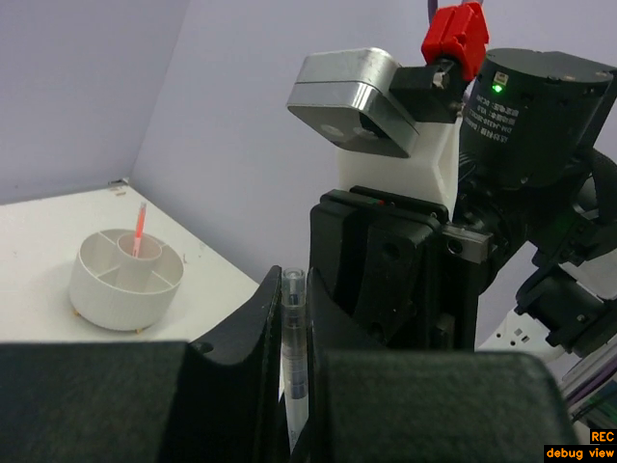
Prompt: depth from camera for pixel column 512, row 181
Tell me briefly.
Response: Pixel column 512, row 181 sits 18.3 centimetres from the camera.

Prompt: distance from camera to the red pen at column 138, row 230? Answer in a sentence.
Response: The depth at the red pen at column 138, row 230 is 55.5 centimetres.

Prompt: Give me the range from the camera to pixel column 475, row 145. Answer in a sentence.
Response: The camera sees pixel column 475, row 145 at a depth of 18.8 centimetres.

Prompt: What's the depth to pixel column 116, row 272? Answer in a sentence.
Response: Measured from the camera, pixel column 116, row 272 is 51.8 centimetres away.

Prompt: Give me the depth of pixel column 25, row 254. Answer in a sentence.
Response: Pixel column 25, row 254 appears at a camera distance of 57.6 centimetres.

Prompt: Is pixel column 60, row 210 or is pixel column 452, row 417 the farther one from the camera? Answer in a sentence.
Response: Given pixel column 60, row 210 and pixel column 452, row 417, the farther one from the lens is pixel column 60, row 210.

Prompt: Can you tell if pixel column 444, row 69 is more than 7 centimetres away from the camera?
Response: yes

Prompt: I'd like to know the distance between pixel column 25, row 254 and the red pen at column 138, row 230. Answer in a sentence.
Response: The segment joining pixel column 25, row 254 and the red pen at column 138, row 230 has a length of 19.1 centimetres.

